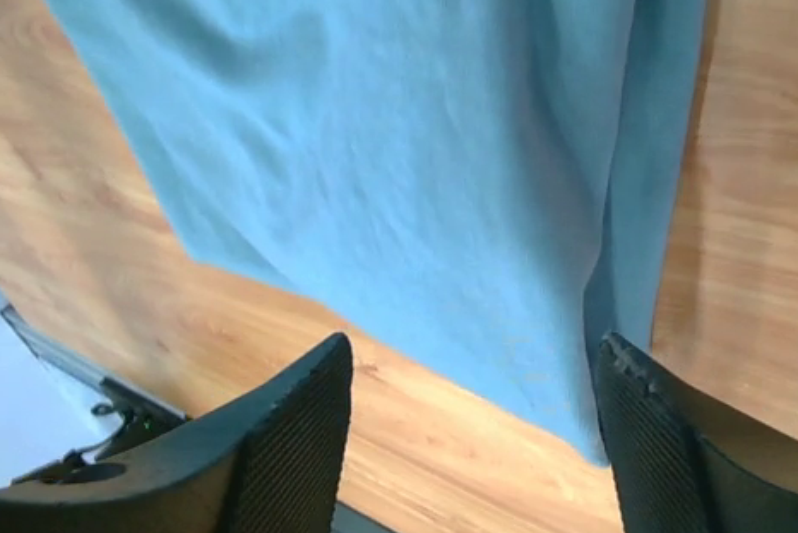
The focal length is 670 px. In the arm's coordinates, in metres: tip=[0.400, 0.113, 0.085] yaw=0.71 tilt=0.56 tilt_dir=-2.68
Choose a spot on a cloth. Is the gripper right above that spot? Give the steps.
Cloth: at (394, 72)
Spot straight below the gripper: (536, 272)
Gap right in the image ≈ -0.046 m
Gap up in the image ≈ 0.040 m
Image right, in the arm's axes = (cos(yaw), sin(yaw)) = (cos(0.71), sin(0.71)) = (0.758, 0.652)
Image up, in the arm's axes = (-sin(yaw), cos(yaw)) = (-0.652, 0.758)
Move = gap right × image right + gap up × image up = -0.046 × (0.758, 0.652) + 0.040 × (-0.652, 0.758) = (-0.061, 0.000) m
Target = tip + move = (0.400, 0.113) + (-0.061, 0.000) = (0.339, 0.113) m
Distance to move = √((-0.061)² + 0.000²) = 0.061 m
Lined up (within 0.02 m)? 0.061 ≥ 0.02, so no
